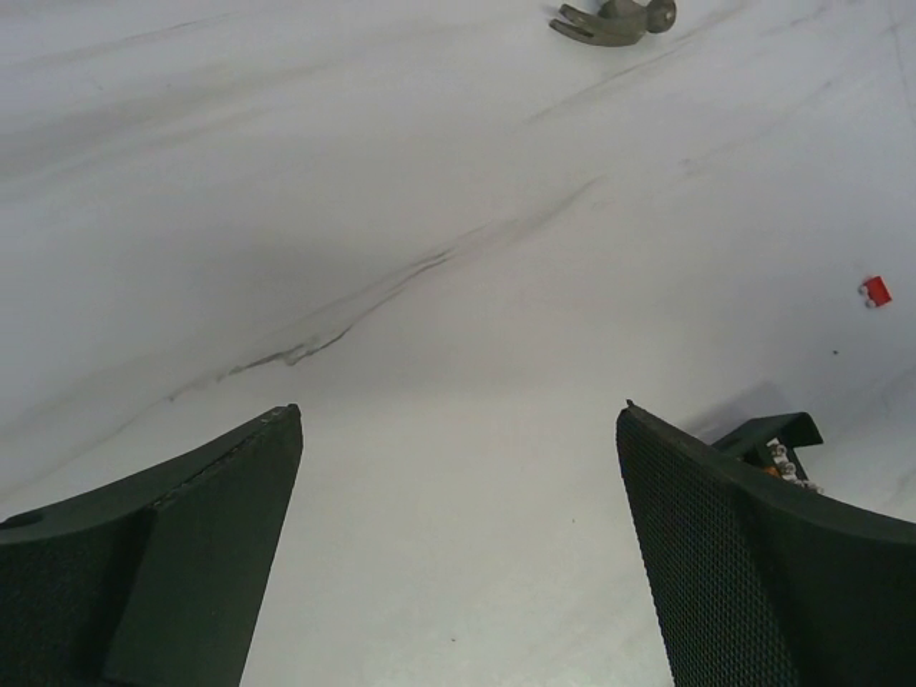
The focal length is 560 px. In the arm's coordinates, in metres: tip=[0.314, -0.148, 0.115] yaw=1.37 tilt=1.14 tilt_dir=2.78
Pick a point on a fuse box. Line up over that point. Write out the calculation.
Fuse box: pixel (773, 434)
Spot straight below the gripper: (365, 439)
Gap right in the picture ≈ 0.204 m
Gap up in the picture ≈ 0.005 m
Picture right, in the arm's axes = (cos(yaw), sin(yaw)) = (cos(1.37), sin(1.37)) = (0.199, 0.980)
Picture up, in the arm's axes = (-sin(yaw), cos(yaw)) = (-0.980, 0.199)
Move = gap right × picture right + gap up × picture up = 0.204 × (0.199, 0.980) + 0.005 × (-0.980, 0.199) = (0.036, 0.201) m
New position = tip + move = (0.314, -0.148) + (0.036, 0.201) = (0.350, 0.053) m
Length of the move = √(0.036² + 0.201²) = 0.204 m
Lined up already (within 0.02 m)? 0.204 ≥ 0.02, so no
